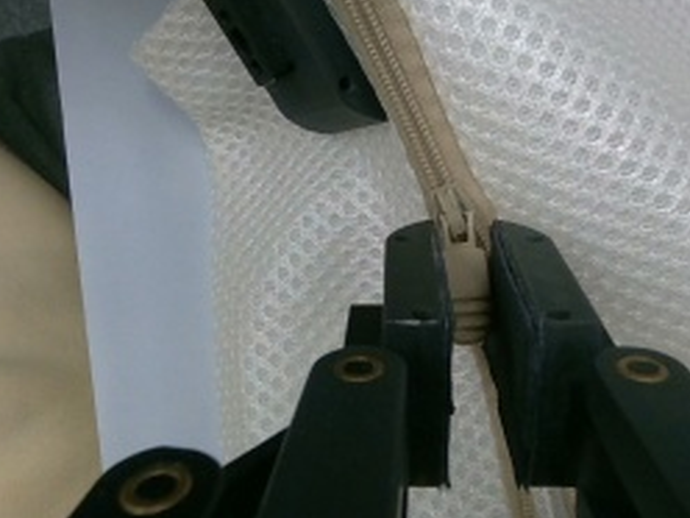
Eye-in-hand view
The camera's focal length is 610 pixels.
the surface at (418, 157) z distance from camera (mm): 95
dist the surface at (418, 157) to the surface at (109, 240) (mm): 113
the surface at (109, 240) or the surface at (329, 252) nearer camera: surface at (329, 252)
